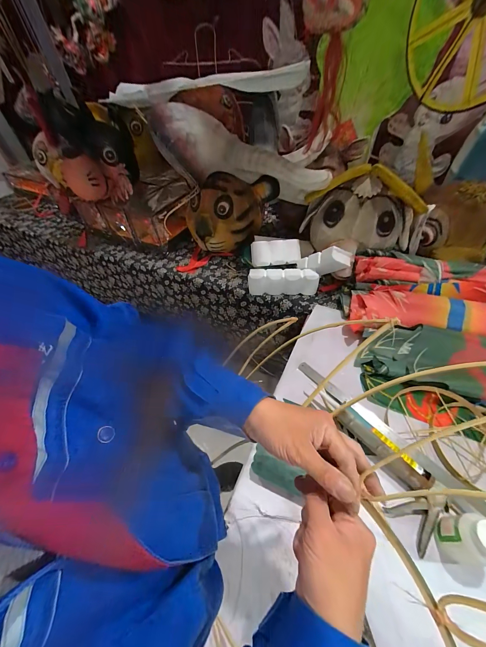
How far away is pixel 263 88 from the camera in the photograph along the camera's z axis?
4.251 feet

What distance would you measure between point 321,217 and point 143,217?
34.10 inches

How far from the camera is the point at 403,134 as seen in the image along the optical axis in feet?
4.411

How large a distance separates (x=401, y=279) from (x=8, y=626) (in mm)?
1111

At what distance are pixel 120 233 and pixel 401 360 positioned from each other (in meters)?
1.489

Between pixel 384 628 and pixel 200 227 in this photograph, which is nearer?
pixel 384 628

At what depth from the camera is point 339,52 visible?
0.755 m

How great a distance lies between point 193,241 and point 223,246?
0.886 feet

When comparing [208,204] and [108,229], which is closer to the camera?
[208,204]

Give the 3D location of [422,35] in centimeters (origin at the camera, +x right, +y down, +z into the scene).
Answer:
(61.1, -98.5, 86.5)

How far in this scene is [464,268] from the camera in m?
0.920

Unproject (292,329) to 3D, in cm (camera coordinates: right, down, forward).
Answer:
(20.9, 2.4, 107.7)

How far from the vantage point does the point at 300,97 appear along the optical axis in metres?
1.393

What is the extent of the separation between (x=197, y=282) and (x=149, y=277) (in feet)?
1.024

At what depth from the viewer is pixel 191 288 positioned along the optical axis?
124.1 cm

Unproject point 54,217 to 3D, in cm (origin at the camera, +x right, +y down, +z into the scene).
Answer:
(-131.5, -73.8, 176.8)

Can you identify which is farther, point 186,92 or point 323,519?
point 186,92

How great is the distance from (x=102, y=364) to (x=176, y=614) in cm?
23.3

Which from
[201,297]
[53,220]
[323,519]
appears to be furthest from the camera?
[53,220]

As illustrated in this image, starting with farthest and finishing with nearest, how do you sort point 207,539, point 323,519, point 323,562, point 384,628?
1. point 384,628
2. point 207,539
3. point 323,519
4. point 323,562

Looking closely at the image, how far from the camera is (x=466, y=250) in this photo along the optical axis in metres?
1.007

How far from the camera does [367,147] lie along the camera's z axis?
1209mm

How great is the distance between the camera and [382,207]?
0.923 m
